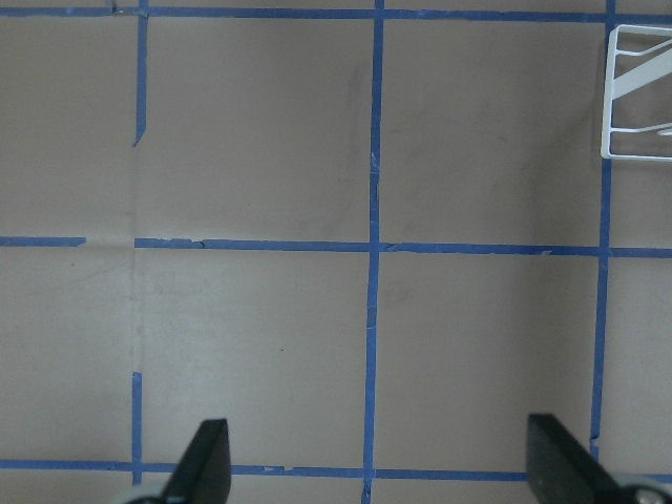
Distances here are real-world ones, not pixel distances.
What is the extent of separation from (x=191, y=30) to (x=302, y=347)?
0.346 meters

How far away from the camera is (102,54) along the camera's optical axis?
0.502m

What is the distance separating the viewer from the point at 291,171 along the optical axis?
50.5 centimetres

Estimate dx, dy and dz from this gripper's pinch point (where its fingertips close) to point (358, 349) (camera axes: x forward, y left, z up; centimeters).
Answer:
(35.2, -1.0, -4.4)

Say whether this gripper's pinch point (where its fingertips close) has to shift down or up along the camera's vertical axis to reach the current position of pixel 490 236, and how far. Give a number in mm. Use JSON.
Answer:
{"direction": "up", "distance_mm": 73}

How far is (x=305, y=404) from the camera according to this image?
20.28 inches

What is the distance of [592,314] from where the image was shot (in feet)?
1.662

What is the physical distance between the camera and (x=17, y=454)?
0.522 meters

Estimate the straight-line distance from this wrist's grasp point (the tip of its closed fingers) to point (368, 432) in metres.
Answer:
0.379

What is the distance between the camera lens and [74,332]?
515 mm

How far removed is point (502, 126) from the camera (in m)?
0.500

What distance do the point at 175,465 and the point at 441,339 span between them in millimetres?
312

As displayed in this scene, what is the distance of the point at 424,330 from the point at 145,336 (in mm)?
293

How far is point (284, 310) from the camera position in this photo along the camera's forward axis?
0.511 meters

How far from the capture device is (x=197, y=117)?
504 millimetres

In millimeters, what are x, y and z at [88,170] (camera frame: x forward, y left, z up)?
(508, 260, 85)

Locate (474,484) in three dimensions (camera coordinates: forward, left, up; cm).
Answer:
(51.6, -14.4, -24.6)

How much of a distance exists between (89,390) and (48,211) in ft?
0.634

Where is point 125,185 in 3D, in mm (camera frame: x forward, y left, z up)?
(508, 221, 69)

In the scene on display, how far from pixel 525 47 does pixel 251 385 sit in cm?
44.9

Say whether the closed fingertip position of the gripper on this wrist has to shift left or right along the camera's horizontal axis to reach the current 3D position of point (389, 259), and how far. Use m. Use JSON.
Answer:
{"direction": "right", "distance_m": 0.041}

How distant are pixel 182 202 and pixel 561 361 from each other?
0.428m
